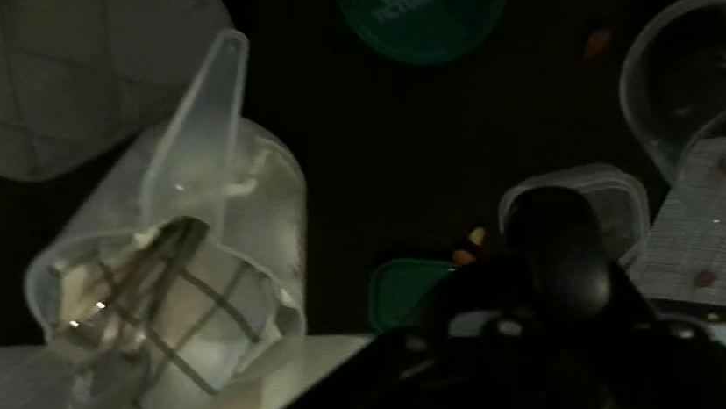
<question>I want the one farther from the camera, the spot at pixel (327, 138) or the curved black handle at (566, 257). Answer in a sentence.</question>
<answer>Between the curved black handle at (566, 257) and the spot at pixel (327, 138), the one that lies farther from the camera is the spot at pixel (327, 138).</answer>
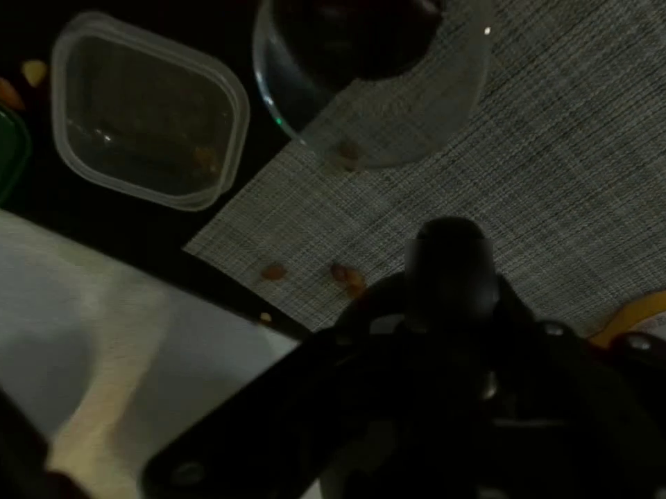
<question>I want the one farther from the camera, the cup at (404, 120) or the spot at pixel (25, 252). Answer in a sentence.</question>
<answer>Between the spot at pixel (25, 252) and the cup at (404, 120), the one that lies farther from the camera is the spot at pixel (25, 252).</answer>
